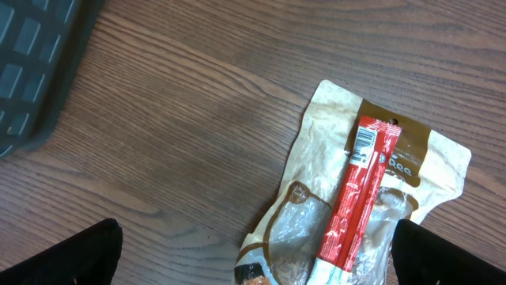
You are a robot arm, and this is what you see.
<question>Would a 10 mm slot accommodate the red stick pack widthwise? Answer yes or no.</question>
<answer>No.</answer>
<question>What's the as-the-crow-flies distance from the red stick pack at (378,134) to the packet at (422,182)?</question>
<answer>62 mm.</answer>
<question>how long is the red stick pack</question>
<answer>125 mm.</answer>
